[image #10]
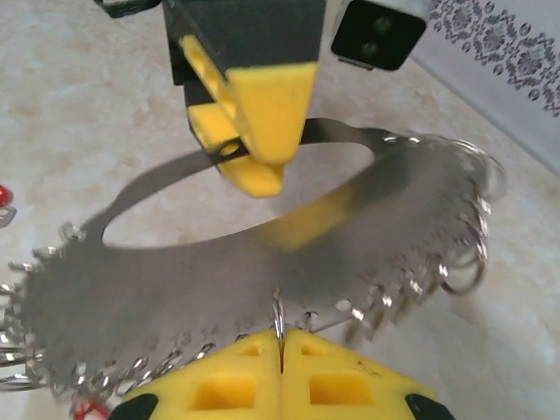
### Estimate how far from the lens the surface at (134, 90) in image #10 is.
41.4 centimeters

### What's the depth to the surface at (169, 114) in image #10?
40.0 centimeters

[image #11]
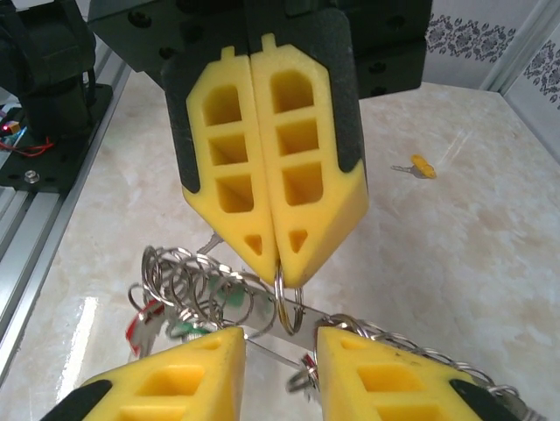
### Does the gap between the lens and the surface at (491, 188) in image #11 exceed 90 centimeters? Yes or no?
No

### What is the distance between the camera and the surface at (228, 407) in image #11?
6.7 centimeters

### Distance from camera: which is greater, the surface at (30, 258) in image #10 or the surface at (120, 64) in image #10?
The surface at (120, 64) in image #10

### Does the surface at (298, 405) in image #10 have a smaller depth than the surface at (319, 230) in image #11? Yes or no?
Yes

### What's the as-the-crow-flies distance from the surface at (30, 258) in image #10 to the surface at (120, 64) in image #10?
26.2 centimeters

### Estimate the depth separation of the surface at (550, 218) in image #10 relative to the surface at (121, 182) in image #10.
7.6 centimeters

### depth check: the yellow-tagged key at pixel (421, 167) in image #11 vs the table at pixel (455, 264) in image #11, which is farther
The yellow-tagged key

